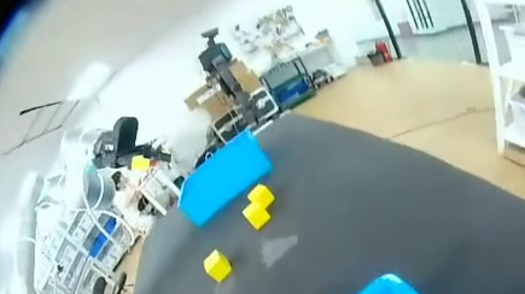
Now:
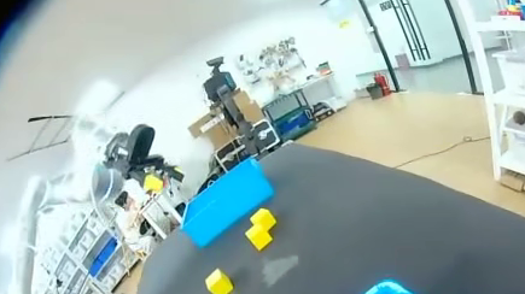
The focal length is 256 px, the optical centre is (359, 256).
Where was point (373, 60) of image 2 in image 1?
[374, 28]
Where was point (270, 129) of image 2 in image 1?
[269, 97]
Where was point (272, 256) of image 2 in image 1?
[270, 235]
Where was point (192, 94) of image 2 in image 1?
[188, 66]
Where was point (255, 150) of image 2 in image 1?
[253, 119]
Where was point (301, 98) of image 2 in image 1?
[299, 65]
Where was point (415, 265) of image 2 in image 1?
[418, 250]
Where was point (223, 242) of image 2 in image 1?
[221, 221]
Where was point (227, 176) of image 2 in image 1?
[224, 150]
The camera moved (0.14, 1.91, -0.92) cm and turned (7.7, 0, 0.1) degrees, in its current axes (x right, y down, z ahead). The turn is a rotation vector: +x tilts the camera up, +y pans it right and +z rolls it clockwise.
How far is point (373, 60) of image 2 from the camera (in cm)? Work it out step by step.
In image 1: (374, 28)
Lens distortion: too large to triangulate
Estimated depth ~ 335.3 cm
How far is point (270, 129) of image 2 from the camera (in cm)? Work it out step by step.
In image 1: (269, 97)
Lens distortion: too large to triangulate
Estimated depth ~ 309.8 cm
